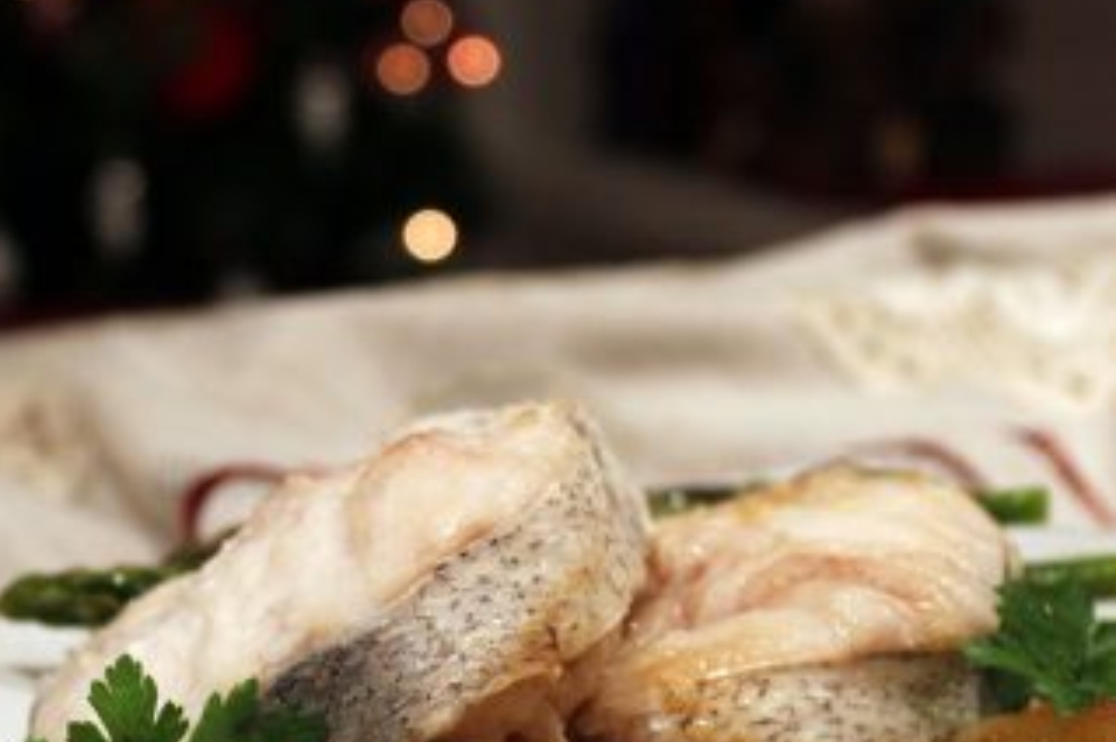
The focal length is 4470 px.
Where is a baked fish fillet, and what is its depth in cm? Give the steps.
Pixel: (404, 593)
Opposite edges: (40, 698), (641, 523)
Size in the image = sqrt((641 - 40)^2 + (698 - 523)^2) = 626 px
Actual size ≈ 8.6 cm
Depth = focal length * actual size / size in the image = 4470 * 8.6 / 626 = 61.4 cm
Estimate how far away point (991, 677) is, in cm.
64.0
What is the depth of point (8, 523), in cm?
86.1
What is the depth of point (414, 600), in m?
0.604
